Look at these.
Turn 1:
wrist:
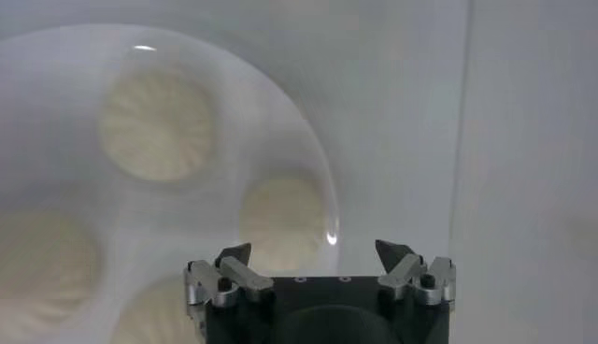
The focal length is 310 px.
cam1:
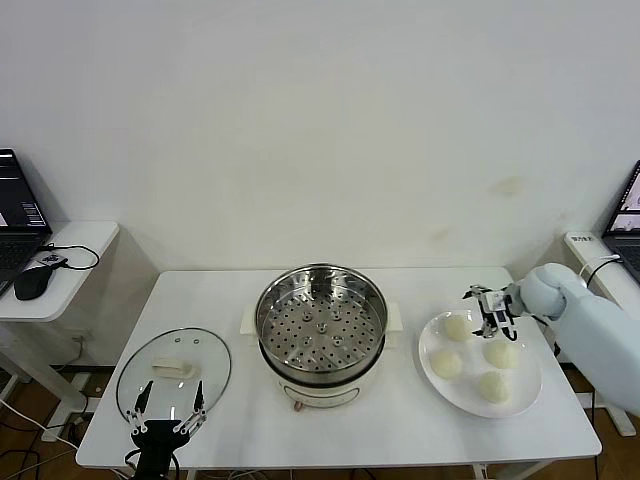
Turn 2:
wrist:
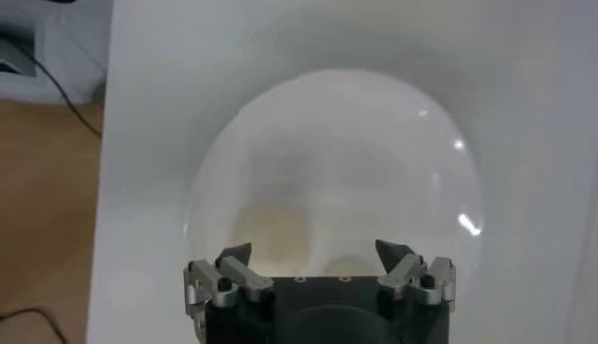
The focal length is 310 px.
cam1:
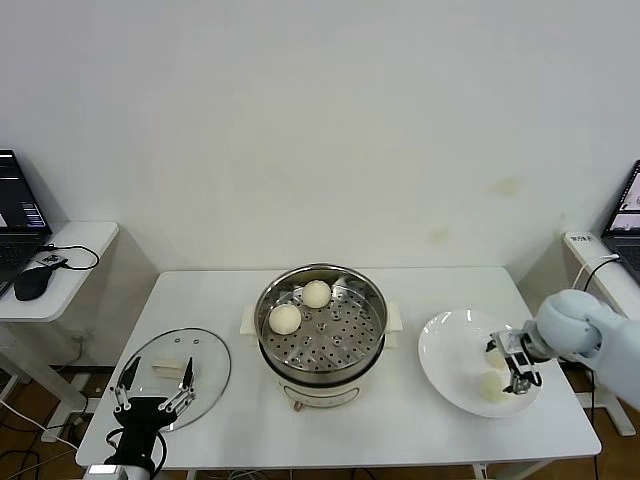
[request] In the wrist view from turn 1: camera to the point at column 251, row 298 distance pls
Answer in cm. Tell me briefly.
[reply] Approximately 14.9 cm.
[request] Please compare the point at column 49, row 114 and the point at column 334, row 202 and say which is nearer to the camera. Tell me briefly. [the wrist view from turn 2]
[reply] That's the point at column 334, row 202.
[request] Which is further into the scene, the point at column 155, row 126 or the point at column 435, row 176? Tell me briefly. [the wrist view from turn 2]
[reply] The point at column 435, row 176, it's more distant.
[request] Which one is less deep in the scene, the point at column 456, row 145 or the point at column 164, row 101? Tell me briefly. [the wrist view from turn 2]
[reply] The point at column 164, row 101 is closest.
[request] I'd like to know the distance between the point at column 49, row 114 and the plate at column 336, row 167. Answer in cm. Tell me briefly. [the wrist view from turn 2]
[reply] Best guess: 98.5 cm.
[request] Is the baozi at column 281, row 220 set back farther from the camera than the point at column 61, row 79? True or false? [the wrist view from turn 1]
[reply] true
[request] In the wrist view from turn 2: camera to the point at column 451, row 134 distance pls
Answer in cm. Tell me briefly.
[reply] I'd say 32.8 cm.
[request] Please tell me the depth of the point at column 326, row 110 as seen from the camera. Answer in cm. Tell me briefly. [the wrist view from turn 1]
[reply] Close to 33.2 cm.
